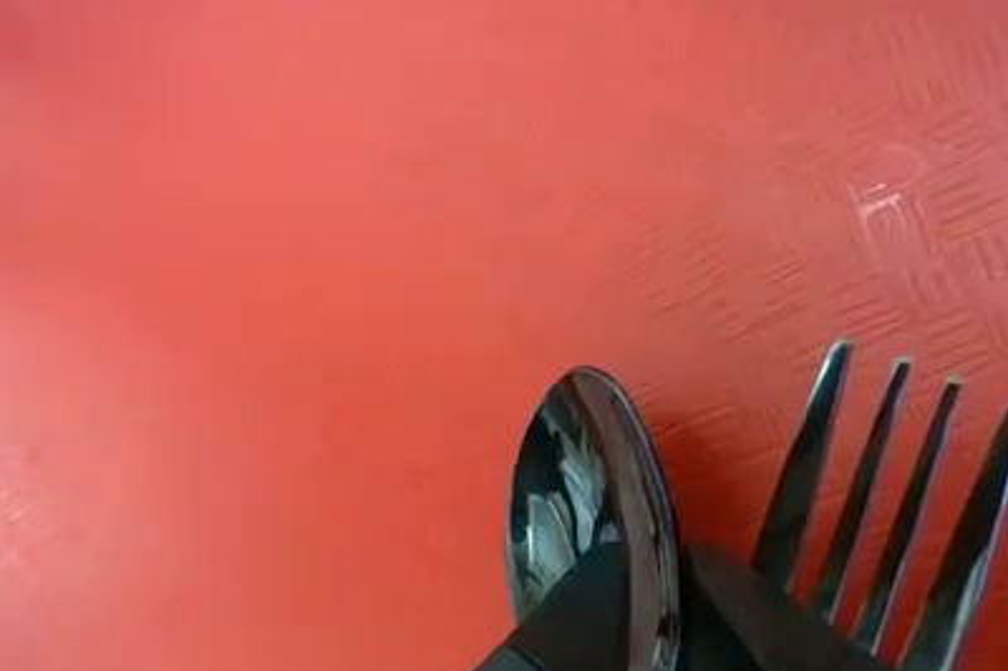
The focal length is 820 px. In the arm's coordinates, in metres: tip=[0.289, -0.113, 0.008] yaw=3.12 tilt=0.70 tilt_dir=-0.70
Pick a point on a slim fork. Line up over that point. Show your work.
Slim fork: pixel (893, 536)
Where the gripper would land: (693, 569)
Gap right in the image ≈ 0.029 m
Gap up in the image ≈ 0.006 m
Image right, in the arm's axes = (cos(yaw), sin(yaw)) = (cos(3.12), sin(3.12)) = (-1.000, 0.022)
Image up, in the arm's axes = (-sin(yaw), cos(yaw)) = (-0.022, -1.000)
Move = gap right * image right + gap up * image up = 0.029 * (-1.000, 0.022) + 0.006 * (-0.022, -1.000) = (-0.029, -0.005) m
New position = tip + move = (0.289, -0.113) + (-0.029, -0.005) = (0.260, -0.118) m
Distance to move = sqrt((-0.029)^2 + (-0.005)^2) = 0.029 m
Already lined up (within 0.02 m)? 0.029 >= 0.02, so no
